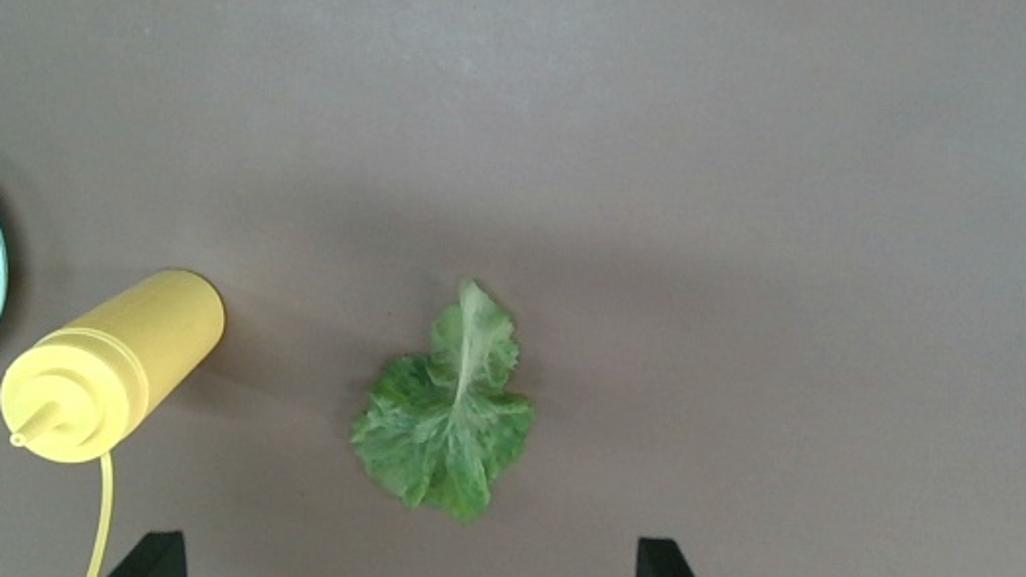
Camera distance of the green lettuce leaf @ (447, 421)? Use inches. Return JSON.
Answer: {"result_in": 20.5}
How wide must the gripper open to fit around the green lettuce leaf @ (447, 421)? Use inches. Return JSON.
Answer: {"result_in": 5.5}
